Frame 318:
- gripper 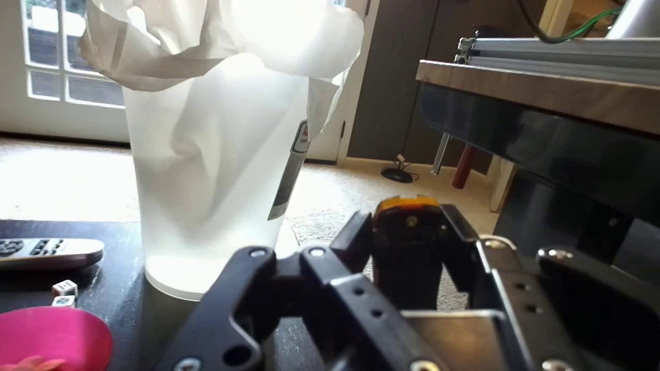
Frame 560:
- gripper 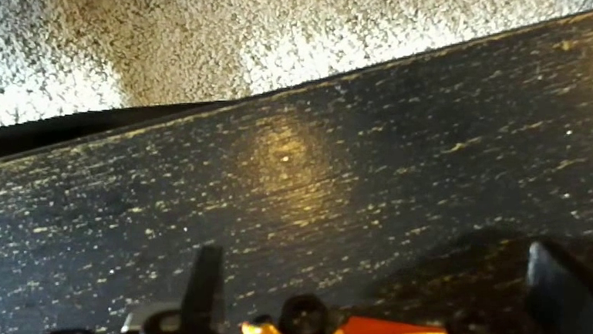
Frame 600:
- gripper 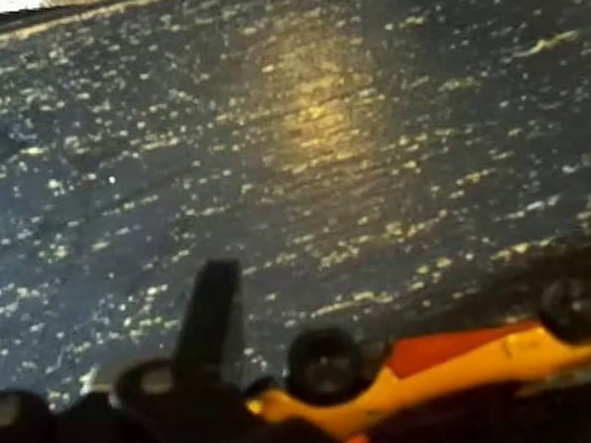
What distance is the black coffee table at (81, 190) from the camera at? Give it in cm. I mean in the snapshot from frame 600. 18.8 centimeters
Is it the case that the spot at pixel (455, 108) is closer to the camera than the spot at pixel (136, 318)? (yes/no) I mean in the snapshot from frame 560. No
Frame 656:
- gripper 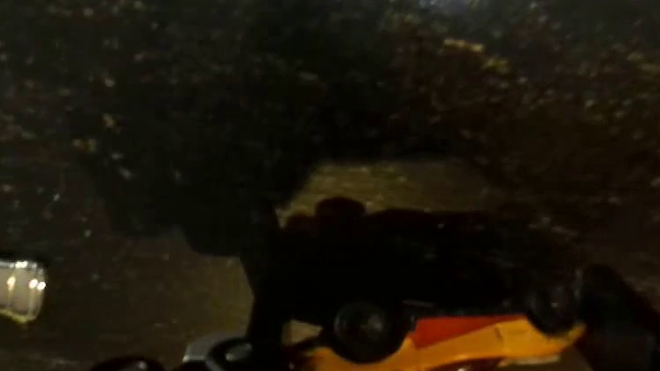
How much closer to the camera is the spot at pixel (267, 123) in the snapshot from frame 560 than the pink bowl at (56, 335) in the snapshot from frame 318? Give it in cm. 12.5 centimeters
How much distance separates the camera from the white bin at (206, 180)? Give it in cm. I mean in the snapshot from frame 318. 39.5 centimeters
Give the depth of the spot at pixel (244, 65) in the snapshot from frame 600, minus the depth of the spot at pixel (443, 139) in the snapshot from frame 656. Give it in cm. 3.8 centimeters
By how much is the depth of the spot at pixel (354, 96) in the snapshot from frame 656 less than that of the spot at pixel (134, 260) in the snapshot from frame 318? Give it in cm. 35.0 centimeters
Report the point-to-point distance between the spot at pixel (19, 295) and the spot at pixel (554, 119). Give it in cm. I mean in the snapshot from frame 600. 12.0 centimeters
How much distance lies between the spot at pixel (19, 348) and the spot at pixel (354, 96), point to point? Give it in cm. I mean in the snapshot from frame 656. 11.1 centimeters
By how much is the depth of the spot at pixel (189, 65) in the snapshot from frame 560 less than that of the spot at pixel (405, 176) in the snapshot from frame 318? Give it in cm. 237.2 centimeters
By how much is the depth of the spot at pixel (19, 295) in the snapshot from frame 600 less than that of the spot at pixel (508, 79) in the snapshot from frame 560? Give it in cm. 3.7 centimeters
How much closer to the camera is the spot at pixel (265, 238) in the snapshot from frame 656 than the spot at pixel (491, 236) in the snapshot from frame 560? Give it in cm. 2.7 centimeters
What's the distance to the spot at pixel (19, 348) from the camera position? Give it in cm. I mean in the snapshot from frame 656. 17.0 centimeters
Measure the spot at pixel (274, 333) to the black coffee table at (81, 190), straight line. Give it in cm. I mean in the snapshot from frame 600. 5.1 centimeters
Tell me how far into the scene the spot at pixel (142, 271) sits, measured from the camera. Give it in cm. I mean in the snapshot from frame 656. 16.5 centimeters
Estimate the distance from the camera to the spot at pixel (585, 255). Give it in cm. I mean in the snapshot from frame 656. 17.4 centimeters
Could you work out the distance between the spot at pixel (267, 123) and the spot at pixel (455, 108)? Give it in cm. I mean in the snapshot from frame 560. 6.9 centimeters
